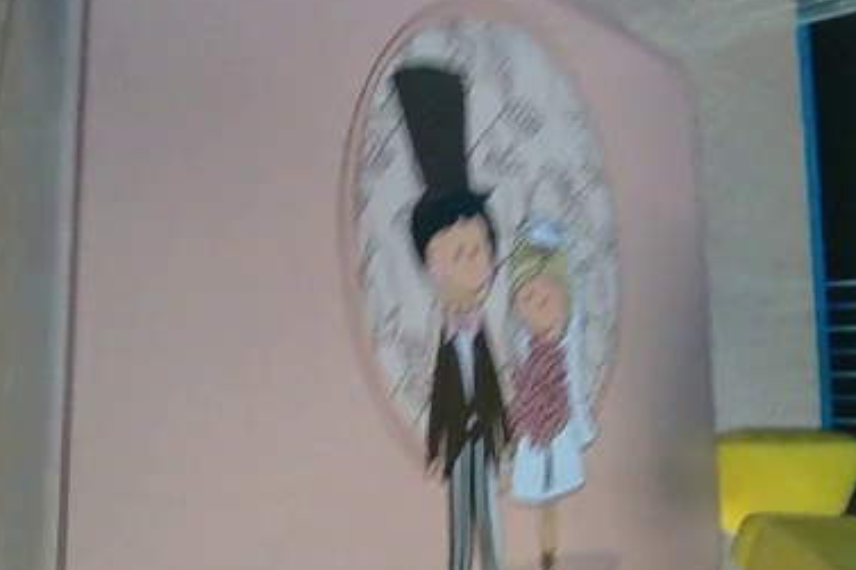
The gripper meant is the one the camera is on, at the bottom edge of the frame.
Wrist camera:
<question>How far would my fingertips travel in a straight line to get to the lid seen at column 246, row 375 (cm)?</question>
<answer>~6.0 centimetres</answer>
